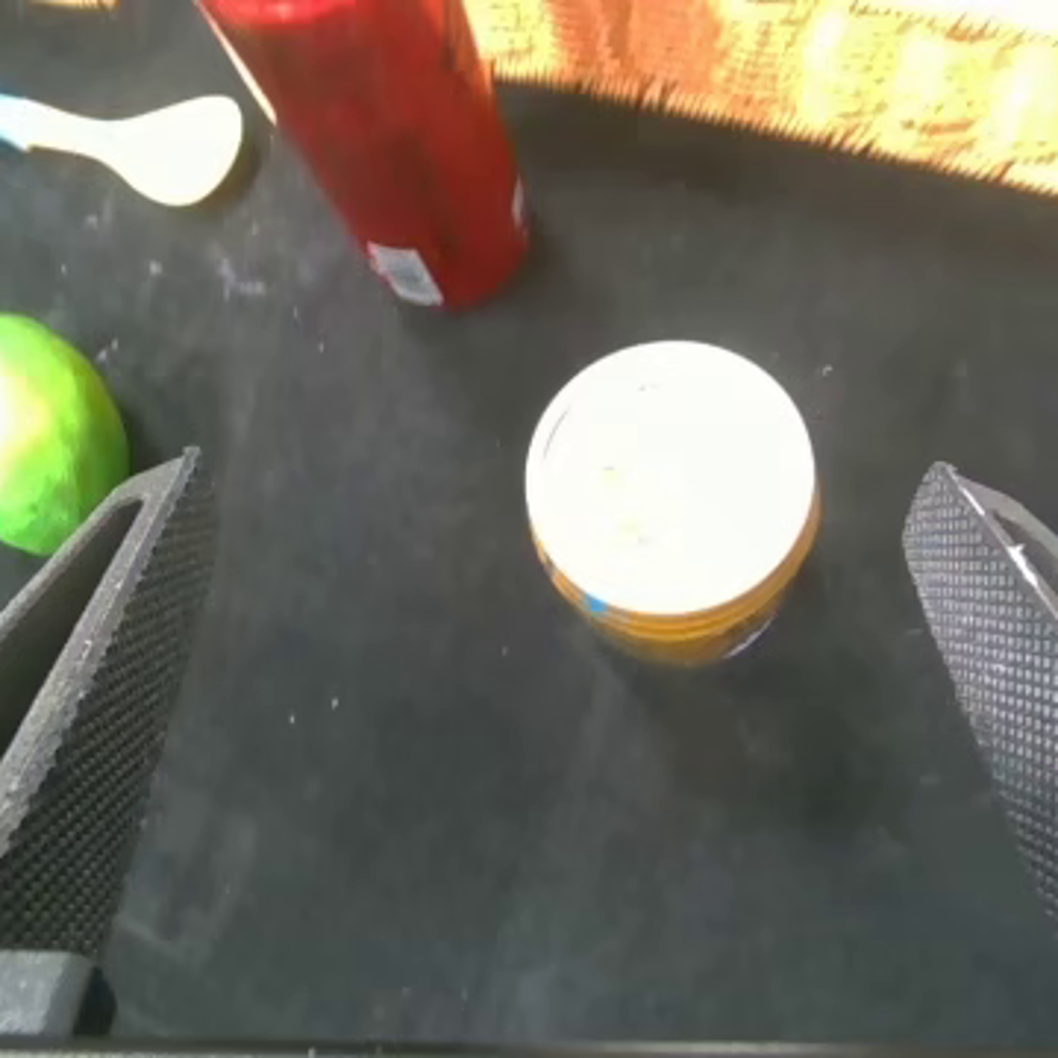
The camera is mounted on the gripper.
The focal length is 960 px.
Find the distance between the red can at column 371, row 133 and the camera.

~23.0 cm

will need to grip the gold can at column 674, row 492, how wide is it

~6.3 cm

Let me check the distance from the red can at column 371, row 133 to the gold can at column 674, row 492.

~11.5 cm

